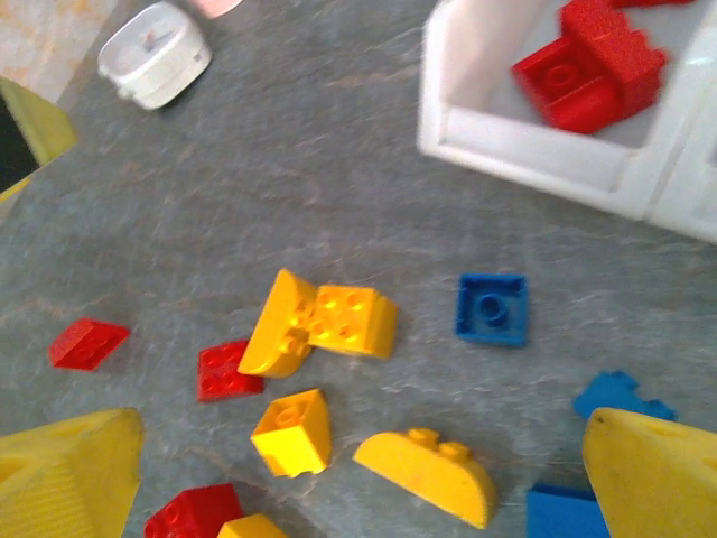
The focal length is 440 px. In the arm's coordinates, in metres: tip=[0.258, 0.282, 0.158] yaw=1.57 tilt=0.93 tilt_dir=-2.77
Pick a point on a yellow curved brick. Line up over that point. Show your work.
Yellow curved brick: pixel (426, 471)
Where the gripper would land: (492, 439)
Gap right in the image ≈ -0.024 m
Gap up in the image ≈ -0.013 m
Image right, in the arm's axes = (cos(yaw), sin(yaw)) = (cos(1.57), sin(1.57)) = (0.001, 1.000)
Image up, in the arm's axes = (-sin(yaw), cos(yaw)) = (-1.000, 0.001)
Move = gap right × image right + gap up × image up = -0.024 × (0.001, 1.000) + (-0.013) × (-1.000, 0.001) = (0.013, -0.024) m
Target = tip + move = (0.258, 0.282) + (0.013, -0.024) = (0.271, 0.258) m
Length of the move = √(0.013² + (-0.024)²) = 0.027 m
Already lined up (within 0.02 m)? 0.027 ≥ 0.02, so no
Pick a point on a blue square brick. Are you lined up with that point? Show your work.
Blue square brick: pixel (491, 308)
Where the gripper would land: (492, 439)
Gap right in the image ≈ 0.009 m
Gap up in the image ≈ 0.060 m
Image right, in the arm's axes = (cos(yaw), sin(yaw)) = (cos(1.57), sin(1.57)) = (0.001, 1.000)
Image up, in the arm's axes = (-sin(yaw), cos(yaw)) = (-1.000, 0.001)
Move = gap right × image right + gap up × image up = 0.009 × (0.001, 1.000) + 0.060 × (-1.000, 0.001) = (-0.060, 0.009) m
Target = tip + move = (0.258, 0.282) + (-0.060, 0.009) = (0.198, 0.291) m
Length of the move = √((-0.060)² + 0.009²) = 0.061 m
Lined up (within 0.02 m)? 0.061 ≥ 0.02, so no
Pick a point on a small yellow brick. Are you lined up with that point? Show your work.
Small yellow brick: pixel (291, 432)
Where the gripper would land: (492, 439)
Gap right in the image ≈ -0.095 m
Gap up in the image ≈ 0.004 m
Image right, in the arm's axes = (cos(yaw), sin(yaw)) = (cos(1.57), sin(1.57)) = (0.001, 1.000)
Image up, in the arm's axes = (-sin(yaw), cos(yaw)) = (-1.000, 0.001)
Move = gap right × image right + gap up × image up = -0.095 × (0.001, 1.000) + 0.004 × (-1.000, 0.001) = (-0.004, -0.095) m
Target = tip + move = (0.258, 0.282) + (-0.004, -0.095) = (0.254, 0.187) m
Length of the move = √((-0.004)² + (-0.095)²) = 0.095 m
Lined up (within 0.02 m)? 0.095 ≥ 0.02, so no
